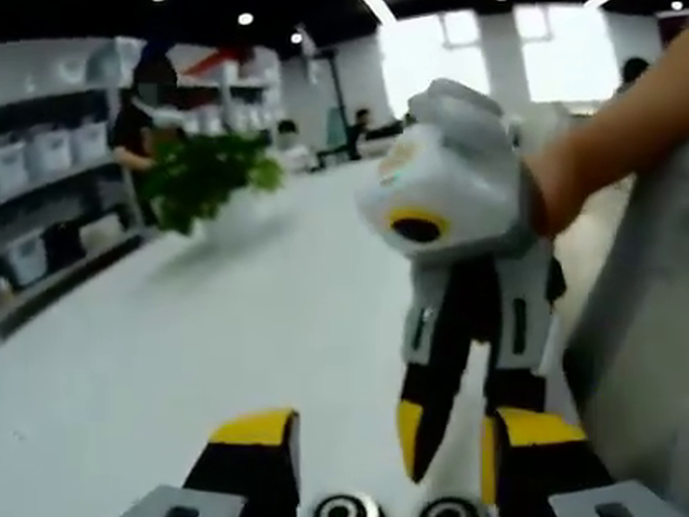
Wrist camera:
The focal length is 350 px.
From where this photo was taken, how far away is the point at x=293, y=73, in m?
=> The camera sees the point at x=293, y=73 at a depth of 4.789 m.
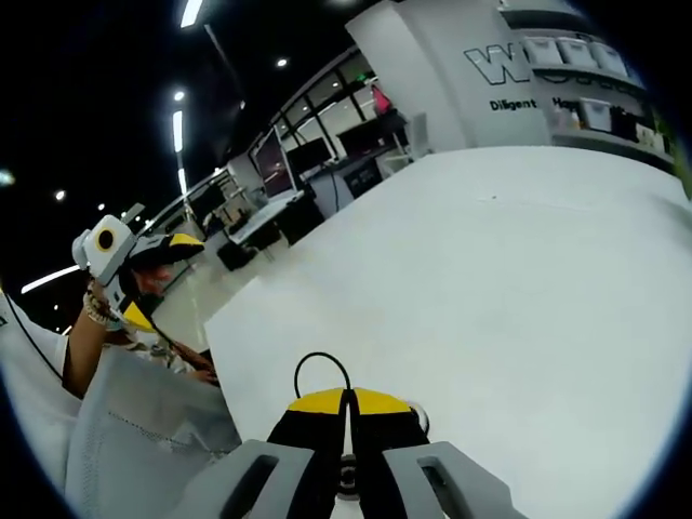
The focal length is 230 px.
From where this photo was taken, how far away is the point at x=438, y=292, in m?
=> The camera sees the point at x=438, y=292 at a depth of 0.270 m.
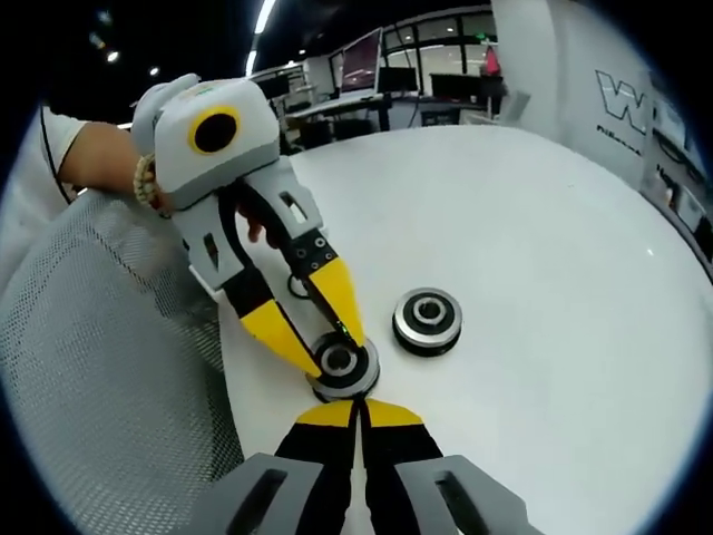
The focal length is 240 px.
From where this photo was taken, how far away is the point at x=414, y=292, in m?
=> The camera sees the point at x=414, y=292 at a depth of 0.150 m.
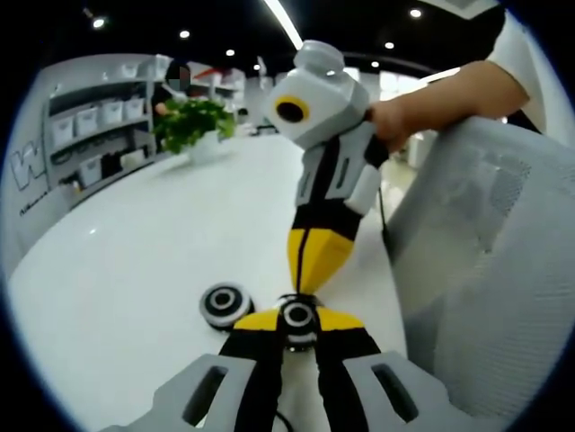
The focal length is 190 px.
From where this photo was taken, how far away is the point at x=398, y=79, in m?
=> The camera sees the point at x=398, y=79 at a depth of 3.399 m.
